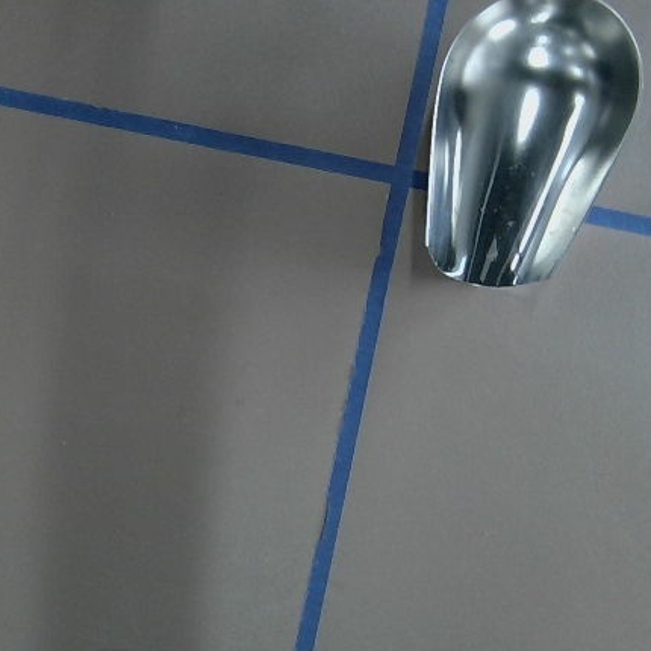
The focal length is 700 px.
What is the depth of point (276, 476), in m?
0.384
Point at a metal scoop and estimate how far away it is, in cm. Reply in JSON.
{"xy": [541, 74], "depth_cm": 33.9}
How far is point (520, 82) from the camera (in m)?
0.341
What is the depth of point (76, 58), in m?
0.382
